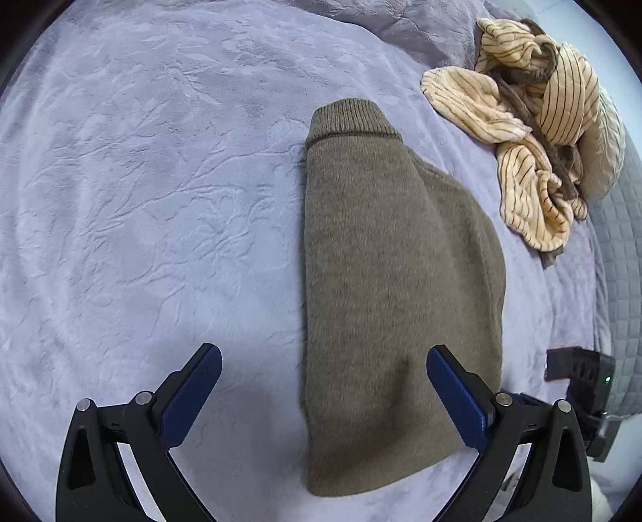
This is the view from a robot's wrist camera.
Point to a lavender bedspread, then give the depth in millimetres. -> (160, 193), 136 mm
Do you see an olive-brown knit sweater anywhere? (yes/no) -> yes
